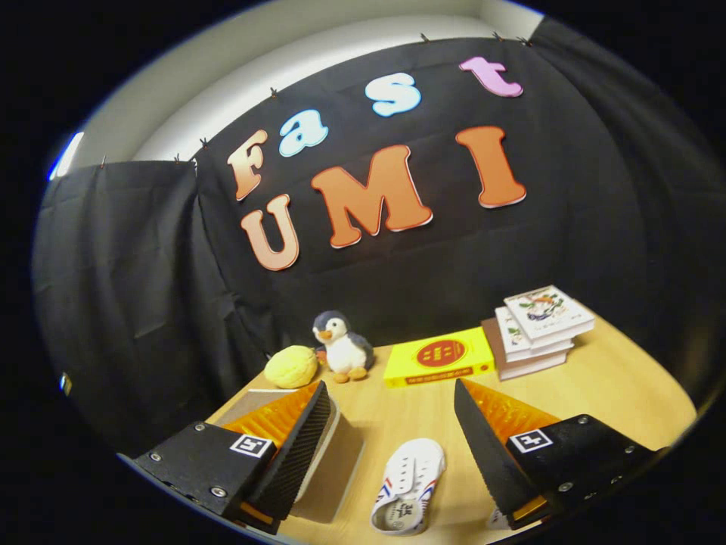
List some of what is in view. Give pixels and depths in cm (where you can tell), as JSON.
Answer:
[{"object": "wooden table", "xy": [623, 401]}, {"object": "grey-brown storage box", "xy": [339, 463], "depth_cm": 27.5}, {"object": "white shoe", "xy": [409, 485]}, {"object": "yellow round plush", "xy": [291, 366], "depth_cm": 64.4}, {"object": "flat yellow box", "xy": [439, 356], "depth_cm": 54.1}, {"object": "penguin toy", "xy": [343, 348], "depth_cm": 63.4}]

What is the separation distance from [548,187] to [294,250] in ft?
3.088

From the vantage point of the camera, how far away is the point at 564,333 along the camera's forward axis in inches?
13.97

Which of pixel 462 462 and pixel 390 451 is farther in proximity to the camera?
pixel 390 451

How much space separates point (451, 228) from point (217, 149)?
1.305 meters

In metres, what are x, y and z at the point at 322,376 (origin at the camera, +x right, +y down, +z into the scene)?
(-0.130, 0.359, 0.688)

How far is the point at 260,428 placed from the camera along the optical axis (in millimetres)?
83

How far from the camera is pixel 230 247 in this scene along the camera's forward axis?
109.3 centimetres

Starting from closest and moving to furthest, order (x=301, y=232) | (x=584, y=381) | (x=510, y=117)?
(x=584, y=381) < (x=510, y=117) < (x=301, y=232)

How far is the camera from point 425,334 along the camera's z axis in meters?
0.820

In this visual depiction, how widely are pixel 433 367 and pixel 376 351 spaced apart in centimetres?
28.7

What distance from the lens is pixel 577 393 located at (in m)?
0.261

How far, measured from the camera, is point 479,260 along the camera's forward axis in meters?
0.708

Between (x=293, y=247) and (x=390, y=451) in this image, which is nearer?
(x=390, y=451)

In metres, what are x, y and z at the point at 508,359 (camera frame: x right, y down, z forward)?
(0.291, 0.201, 0.410)

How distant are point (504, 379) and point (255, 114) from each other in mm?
1515

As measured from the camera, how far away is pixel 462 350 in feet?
1.746

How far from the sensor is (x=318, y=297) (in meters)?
0.953
